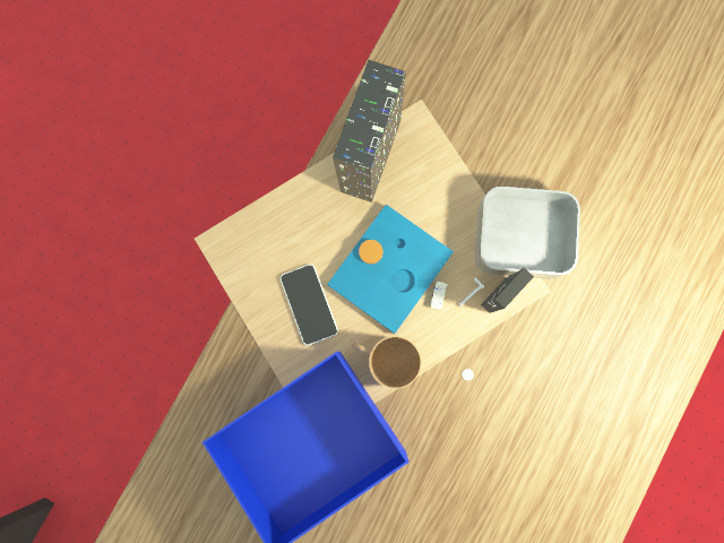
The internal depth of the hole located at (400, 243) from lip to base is 10mm.
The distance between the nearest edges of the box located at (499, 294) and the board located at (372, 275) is 99mm.
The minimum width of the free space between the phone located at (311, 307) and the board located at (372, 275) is 10mm.
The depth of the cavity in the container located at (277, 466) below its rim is 103mm.
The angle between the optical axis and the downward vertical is 7°.
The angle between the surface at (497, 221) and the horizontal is 0°.
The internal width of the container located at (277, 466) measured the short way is 211mm.
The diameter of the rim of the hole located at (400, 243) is 19mm.
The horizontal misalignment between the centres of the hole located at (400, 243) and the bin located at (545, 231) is 231mm.
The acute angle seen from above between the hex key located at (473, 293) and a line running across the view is 41°.
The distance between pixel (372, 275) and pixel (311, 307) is 129mm.
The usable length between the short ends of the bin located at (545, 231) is 164mm.
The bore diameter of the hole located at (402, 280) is 44mm.
